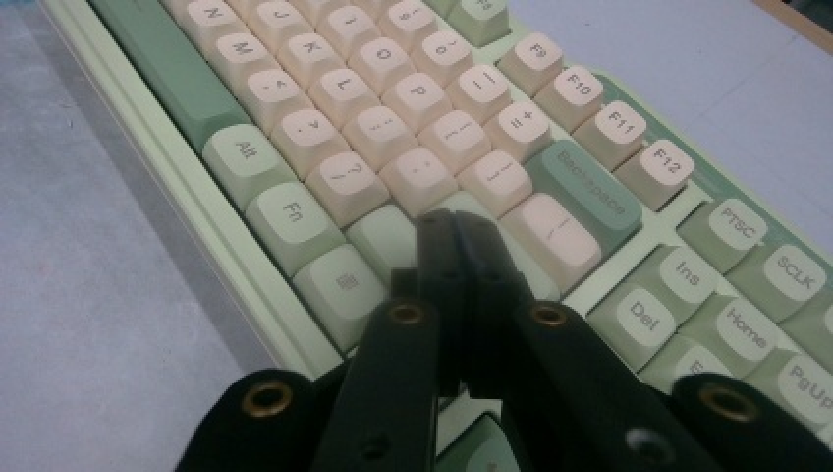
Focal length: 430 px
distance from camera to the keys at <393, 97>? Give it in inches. Around 5 inches.
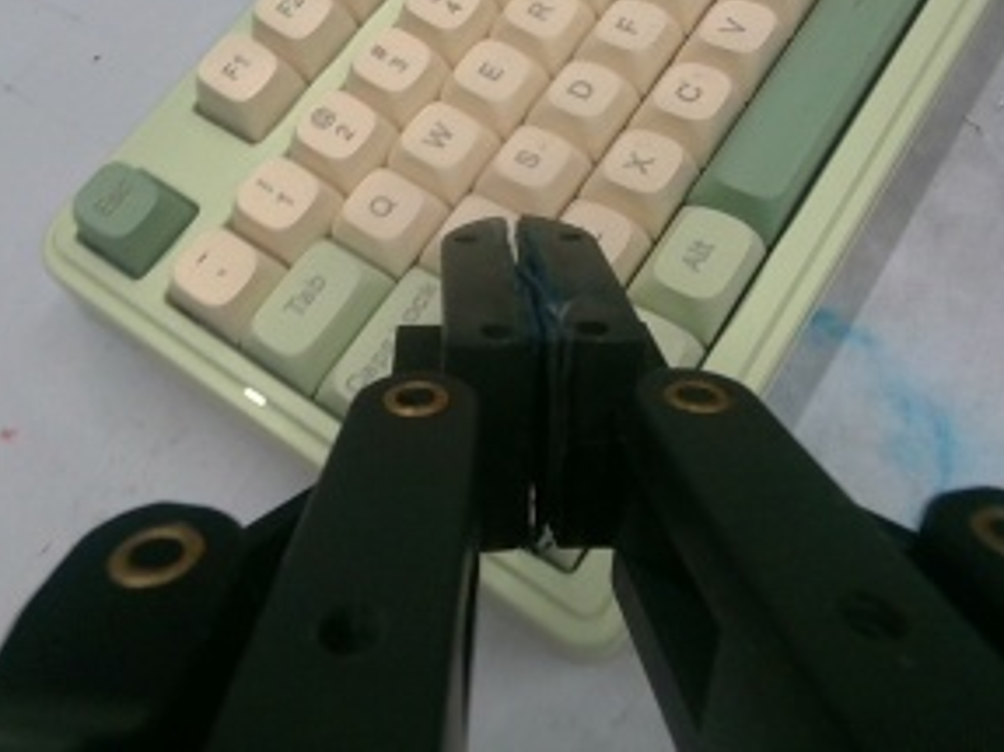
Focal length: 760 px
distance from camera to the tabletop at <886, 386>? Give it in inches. Around 6 inches.
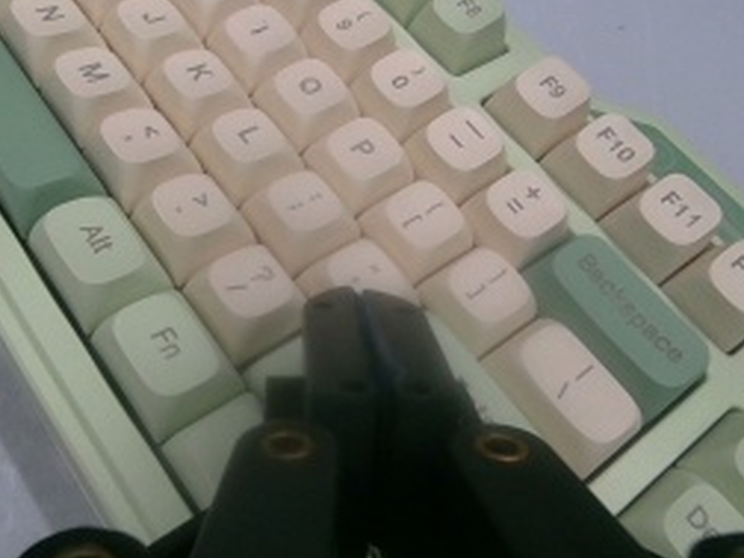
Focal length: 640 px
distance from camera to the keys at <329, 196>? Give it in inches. Around 5 inches.
